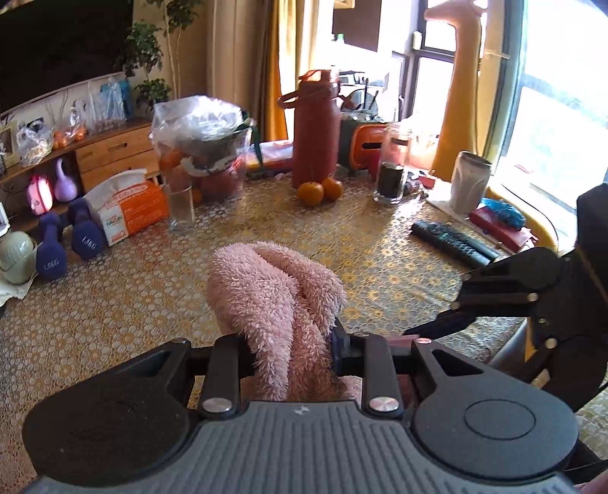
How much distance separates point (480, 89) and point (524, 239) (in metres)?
0.80

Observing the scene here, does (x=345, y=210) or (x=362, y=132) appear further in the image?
(x=362, y=132)

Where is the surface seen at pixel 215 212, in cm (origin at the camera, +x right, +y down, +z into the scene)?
(-16.4, -7.8, 52.6)

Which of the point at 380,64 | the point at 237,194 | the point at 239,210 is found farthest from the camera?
the point at 380,64

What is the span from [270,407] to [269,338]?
39 millimetres

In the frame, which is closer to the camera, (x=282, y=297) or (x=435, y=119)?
(x=282, y=297)

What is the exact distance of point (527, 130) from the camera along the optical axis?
1.79 metres

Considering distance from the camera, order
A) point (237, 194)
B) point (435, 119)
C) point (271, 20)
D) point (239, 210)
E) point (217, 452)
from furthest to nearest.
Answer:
point (435, 119), point (271, 20), point (237, 194), point (239, 210), point (217, 452)

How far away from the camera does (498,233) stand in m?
0.51

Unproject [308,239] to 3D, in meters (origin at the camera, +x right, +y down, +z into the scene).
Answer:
(0.014, -0.022, 0.472)

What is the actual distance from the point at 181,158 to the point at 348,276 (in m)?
0.39

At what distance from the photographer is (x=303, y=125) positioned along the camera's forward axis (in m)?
0.54

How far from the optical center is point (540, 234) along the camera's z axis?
2.451ft

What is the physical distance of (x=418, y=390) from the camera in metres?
0.08

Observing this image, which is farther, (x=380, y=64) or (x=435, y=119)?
(x=435, y=119)

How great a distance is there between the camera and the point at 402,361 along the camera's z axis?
0.291ft

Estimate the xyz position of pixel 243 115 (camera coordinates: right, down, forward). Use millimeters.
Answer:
(-132, -318, 592)

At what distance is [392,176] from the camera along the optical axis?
56.2cm

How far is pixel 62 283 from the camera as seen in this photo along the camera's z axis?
339mm

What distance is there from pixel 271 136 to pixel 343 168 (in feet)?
3.29

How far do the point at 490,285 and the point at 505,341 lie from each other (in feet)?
0.71

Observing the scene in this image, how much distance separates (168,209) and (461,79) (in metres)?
1.08

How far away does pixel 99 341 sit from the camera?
0.27 metres
